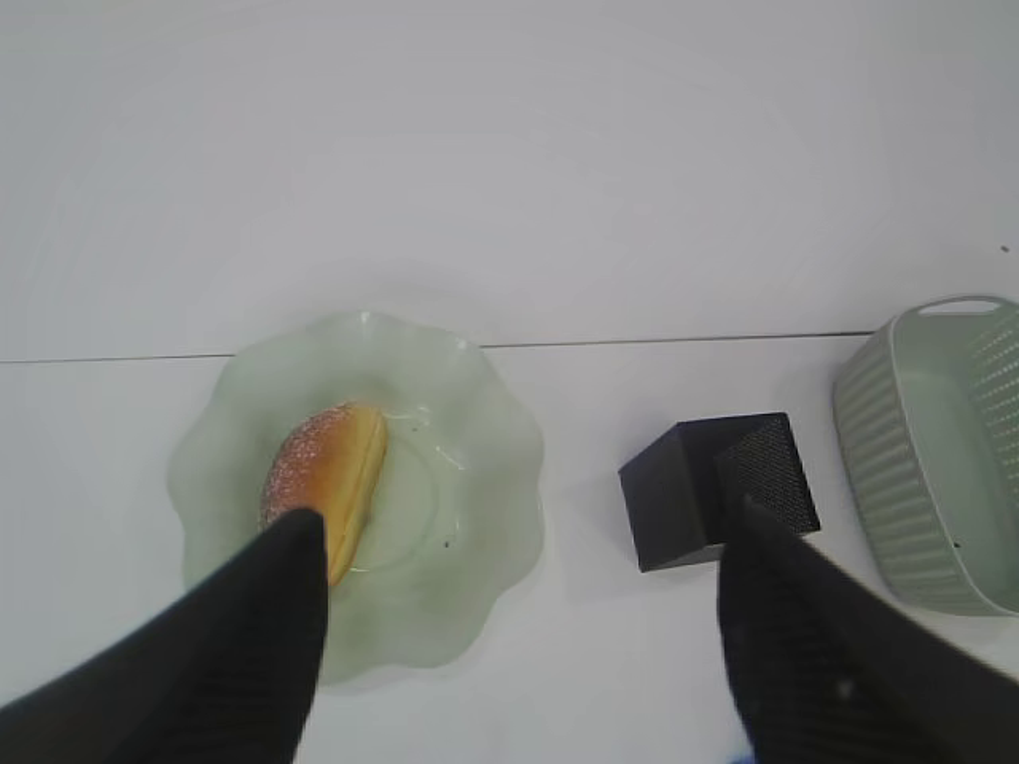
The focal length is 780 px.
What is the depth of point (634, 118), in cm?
68.8
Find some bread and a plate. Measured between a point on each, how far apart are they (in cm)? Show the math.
Bread: at (325, 473), depth ≈ 45.3 cm
Plate: at (478, 557), depth ≈ 48.6 cm
Gap across the image ≈ 10.4 cm
Depth gap = 48.6 - 45.3 = 3.3 cm
Straight-line distance = √(gap across the image² + depth gap²) = √(10.4² + 3.3²) = 10.9 cm
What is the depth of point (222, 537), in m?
0.45
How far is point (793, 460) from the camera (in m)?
0.47
